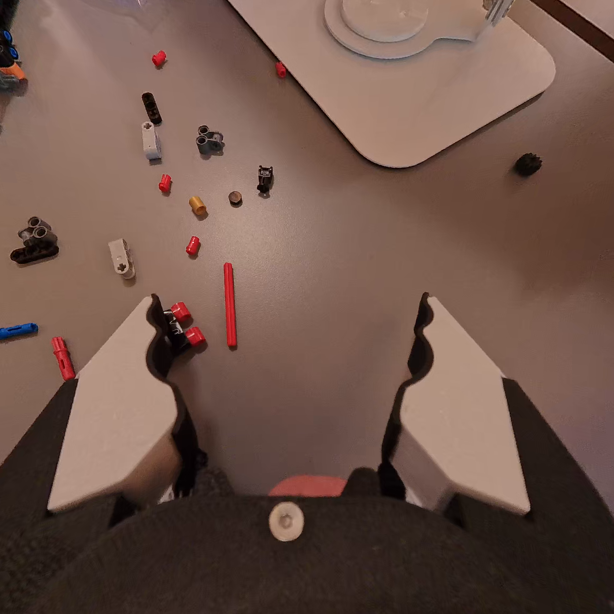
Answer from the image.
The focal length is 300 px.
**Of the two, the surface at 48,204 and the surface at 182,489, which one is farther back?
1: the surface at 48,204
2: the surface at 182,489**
1

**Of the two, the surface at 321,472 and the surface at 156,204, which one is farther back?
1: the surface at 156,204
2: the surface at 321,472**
1

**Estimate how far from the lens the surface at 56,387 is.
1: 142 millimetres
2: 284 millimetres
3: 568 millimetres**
1

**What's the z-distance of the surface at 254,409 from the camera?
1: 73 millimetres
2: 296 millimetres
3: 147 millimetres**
3

